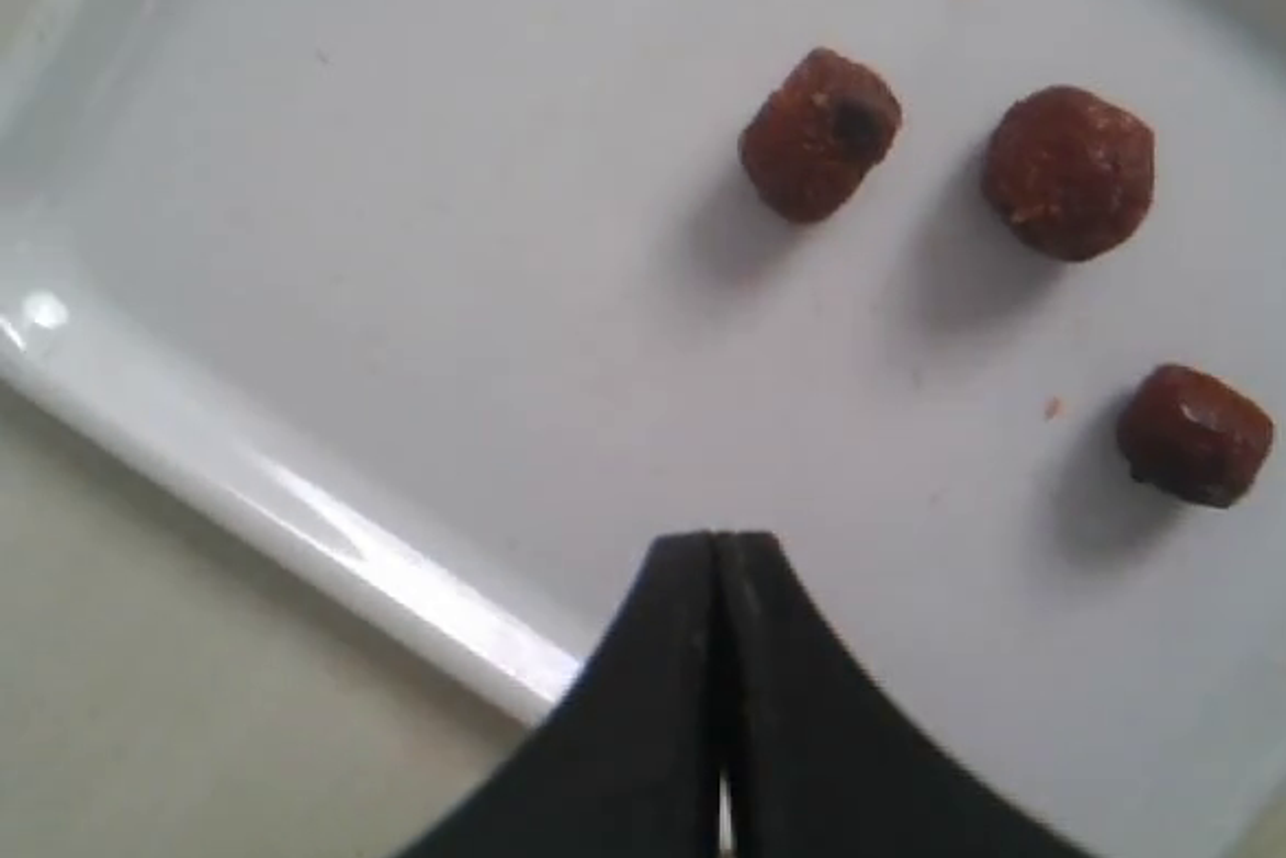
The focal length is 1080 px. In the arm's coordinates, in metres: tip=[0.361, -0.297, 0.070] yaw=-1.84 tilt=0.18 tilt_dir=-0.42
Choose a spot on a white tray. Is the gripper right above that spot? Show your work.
White tray: pixel (391, 253)
Going straight down, the gripper lands at: (695, 418)
Error right in the picture ≈ -0.054 m
Error up in the picture ≈ 0.031 m
Picture right, in the arm's axes = (cos(yaw), sin(yaw)) = (cos(-1.84), sin(-1.84)) = (-0.266, -0.964)
Picture up, in the arm's axes = (-sin(yaw), cos(yaw)) = (0.964, -0.266)
Move = error right * picture right + error up * picture up = -0.054 * (-0.266, -0.964) + 0.031 * (0.964, -0.266) = (0.044, 0.044) m
New position = tip + move = (0.361, -0.297) + (0.044, 0.044) = (0.405, -0.253) m
Length of the move = sqrt(0.044^2 + 0.044^2) = 0.062 m
Lined up (within 0.02 m)? 0.062 >= 0.02, so no
